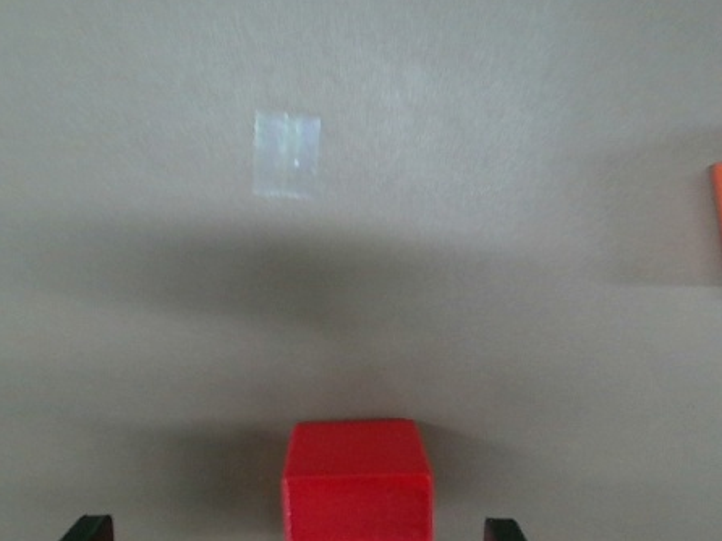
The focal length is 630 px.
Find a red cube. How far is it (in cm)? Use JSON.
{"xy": [358, 512], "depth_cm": 20.1}
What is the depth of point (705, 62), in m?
0.22
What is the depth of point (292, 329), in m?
0.23
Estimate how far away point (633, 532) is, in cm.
25.3
